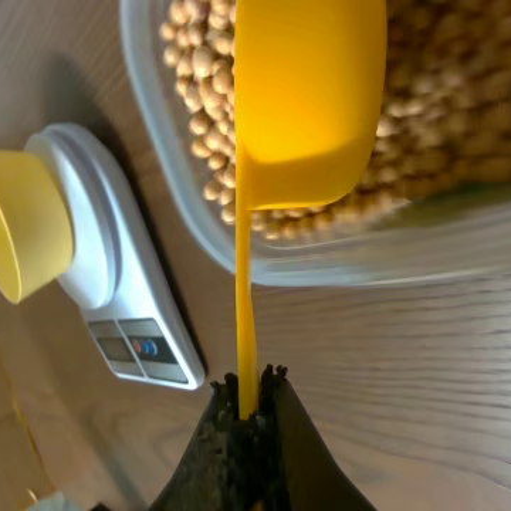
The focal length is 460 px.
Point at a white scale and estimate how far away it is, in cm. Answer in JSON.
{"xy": [112, 278], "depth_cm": 33.0}
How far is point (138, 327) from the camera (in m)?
0.35
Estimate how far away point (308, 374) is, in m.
0.26
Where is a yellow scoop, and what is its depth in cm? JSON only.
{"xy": [308, 41], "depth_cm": 9.4}
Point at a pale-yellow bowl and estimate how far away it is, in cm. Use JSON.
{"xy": [19, 217], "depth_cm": 30.1}
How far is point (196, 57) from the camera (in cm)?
15.1
